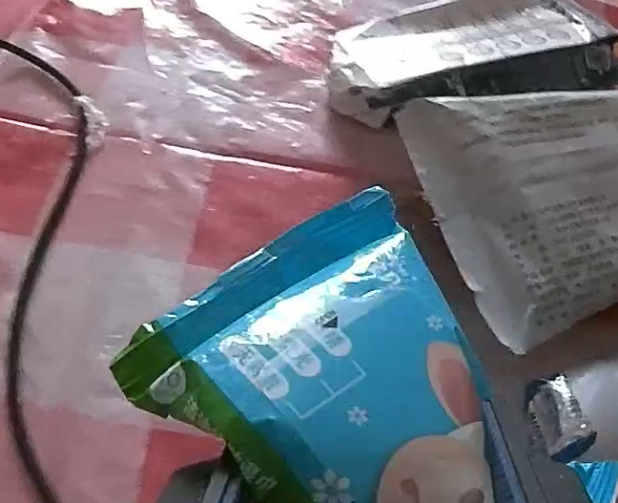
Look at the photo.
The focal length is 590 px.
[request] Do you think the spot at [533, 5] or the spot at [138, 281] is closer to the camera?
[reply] The spot at [138, 281].
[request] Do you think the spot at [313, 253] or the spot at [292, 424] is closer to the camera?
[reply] The spot at [292, 424].
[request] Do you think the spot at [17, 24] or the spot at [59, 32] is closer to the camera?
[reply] The spot at [59, 32].
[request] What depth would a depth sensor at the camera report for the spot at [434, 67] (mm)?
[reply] 222 millimeters.
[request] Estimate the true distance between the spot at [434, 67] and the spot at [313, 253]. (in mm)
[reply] 133 millimeters.
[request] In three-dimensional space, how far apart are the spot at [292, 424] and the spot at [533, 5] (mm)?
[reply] 251 millimeters.
